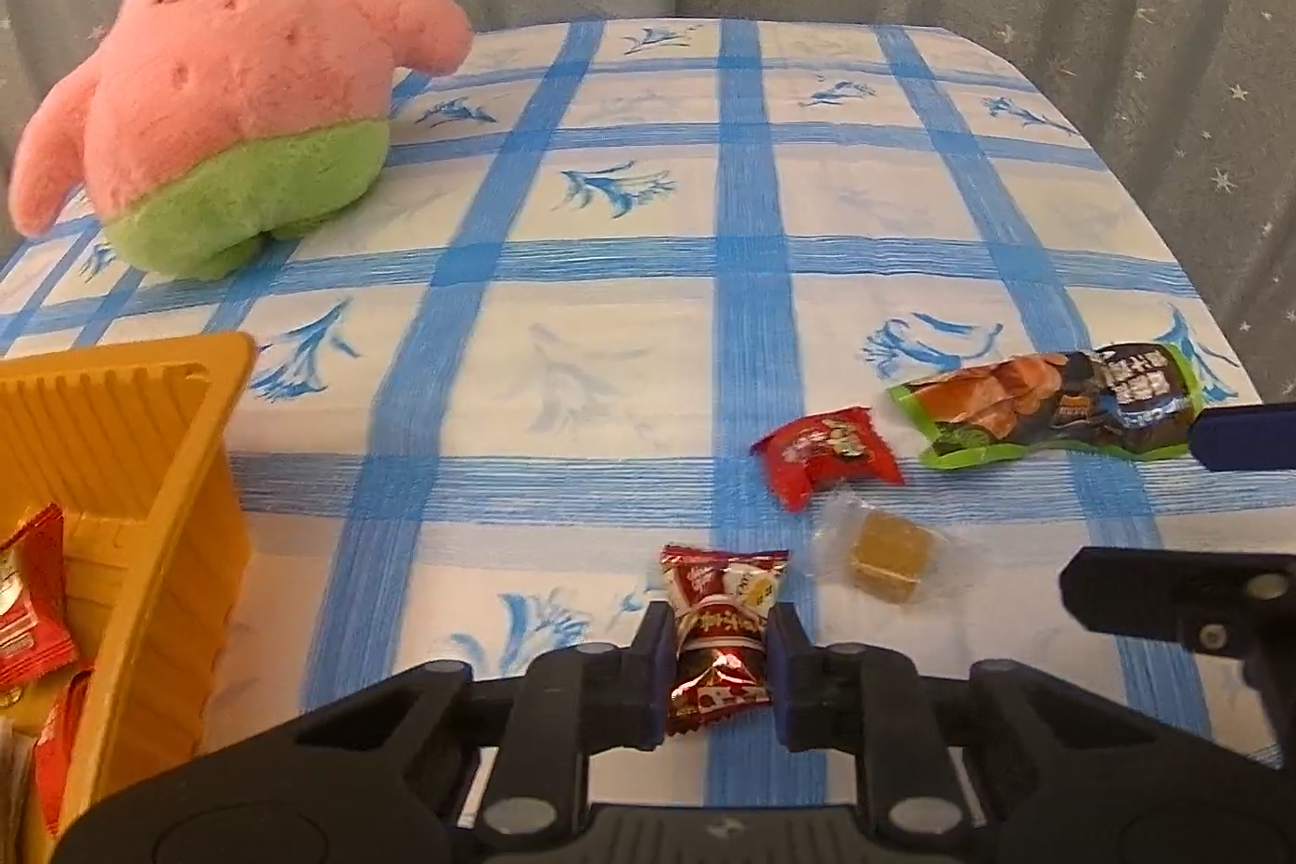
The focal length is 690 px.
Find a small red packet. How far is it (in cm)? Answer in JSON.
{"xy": [812, 454], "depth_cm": 19.1}
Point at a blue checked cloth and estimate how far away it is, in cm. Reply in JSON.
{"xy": [626, 249], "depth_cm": 26.8}
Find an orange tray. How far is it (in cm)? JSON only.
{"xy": [131, 521], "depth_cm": 18.6}
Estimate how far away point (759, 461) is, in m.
0.206
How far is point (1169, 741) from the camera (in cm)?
6.4
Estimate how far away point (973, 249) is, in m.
0.271
